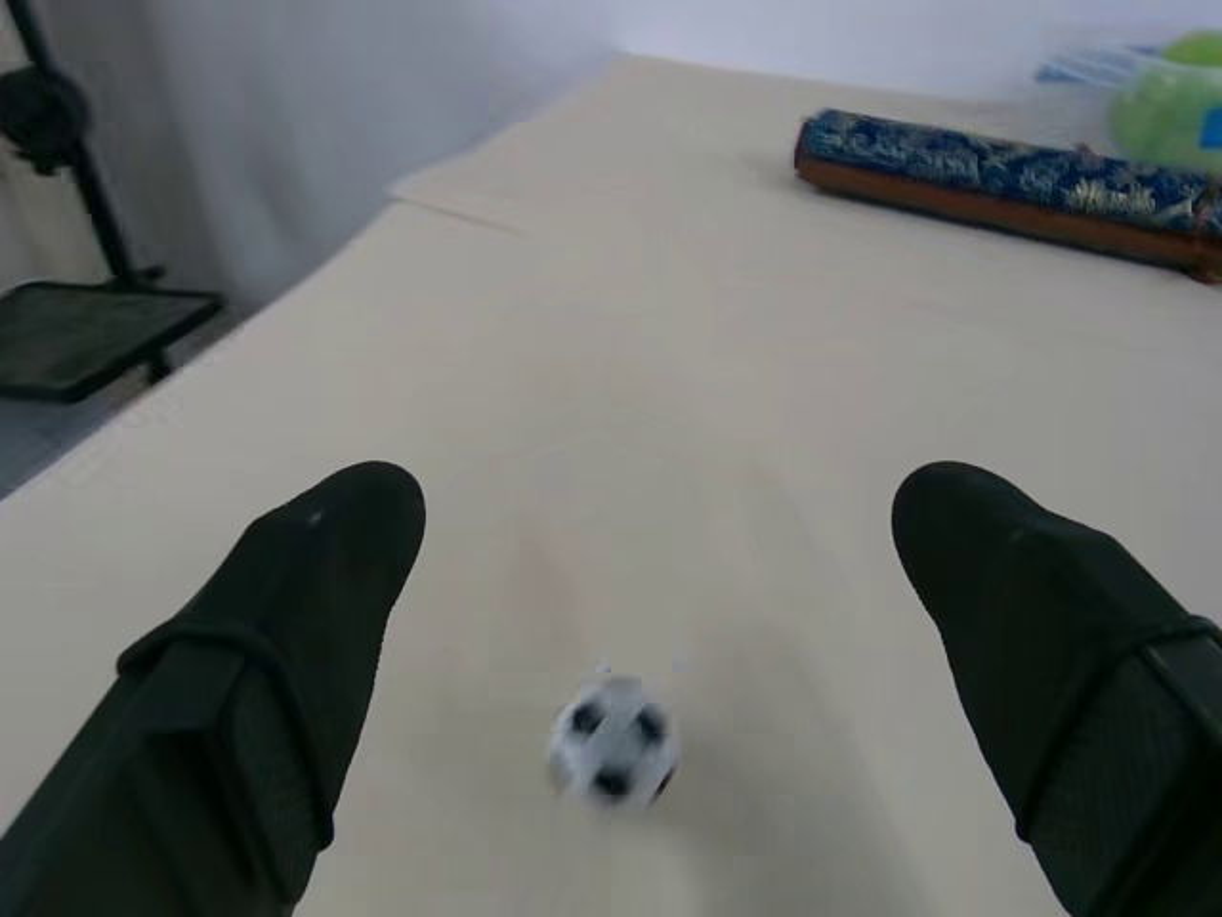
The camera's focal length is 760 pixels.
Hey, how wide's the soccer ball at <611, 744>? 2.4 cm
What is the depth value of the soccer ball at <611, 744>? 14.3 cm
